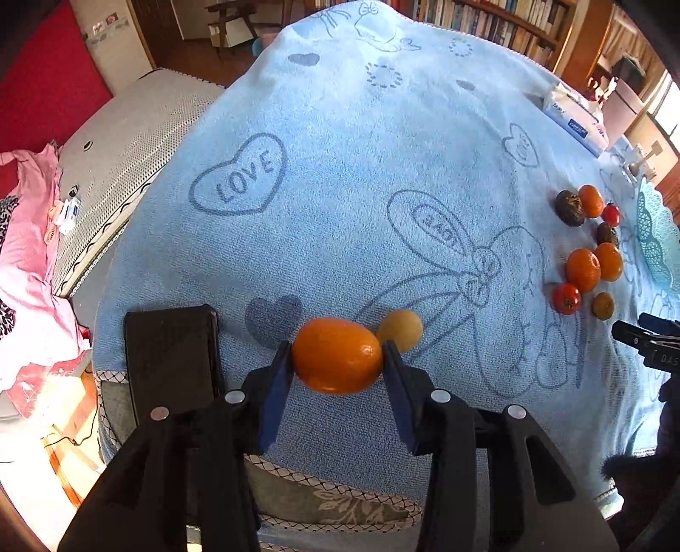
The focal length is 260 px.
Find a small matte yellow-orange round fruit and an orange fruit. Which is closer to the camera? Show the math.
Small matte yellow-orange round fruit: pixel (402, 326), depth: about 14.4 cm
Orange fruit: pixel (336, 355), depth: about 10.4 cm
Depths: 10.4 < 14.4
Closer to the camera: orange fruit
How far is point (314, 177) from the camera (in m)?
0.18
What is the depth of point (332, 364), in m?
0.10
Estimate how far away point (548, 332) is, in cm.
15.5
